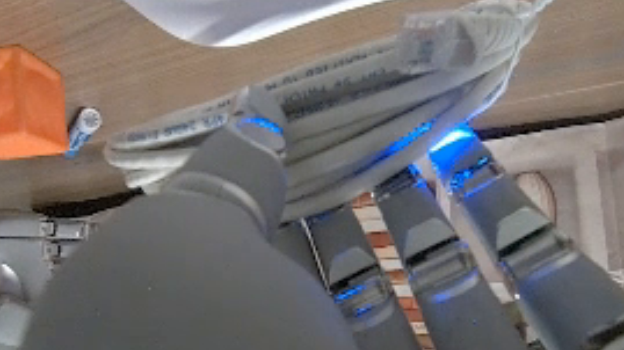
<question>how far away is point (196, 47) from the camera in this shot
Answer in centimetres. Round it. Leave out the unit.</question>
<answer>37</answer>
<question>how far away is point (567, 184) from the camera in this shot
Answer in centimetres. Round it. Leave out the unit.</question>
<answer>70</answer>
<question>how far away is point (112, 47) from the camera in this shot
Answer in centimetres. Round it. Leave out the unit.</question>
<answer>36</answer>
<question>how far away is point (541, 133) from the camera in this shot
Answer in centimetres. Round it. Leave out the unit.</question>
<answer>71</answer>
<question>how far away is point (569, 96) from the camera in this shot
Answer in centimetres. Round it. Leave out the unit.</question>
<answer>61</answer>
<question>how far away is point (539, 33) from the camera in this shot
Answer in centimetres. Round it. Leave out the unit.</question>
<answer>42</answer>
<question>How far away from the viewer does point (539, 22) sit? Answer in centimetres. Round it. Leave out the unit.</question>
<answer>40</answer>
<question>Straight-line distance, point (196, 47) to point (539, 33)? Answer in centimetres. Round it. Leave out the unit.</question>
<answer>26</answer>
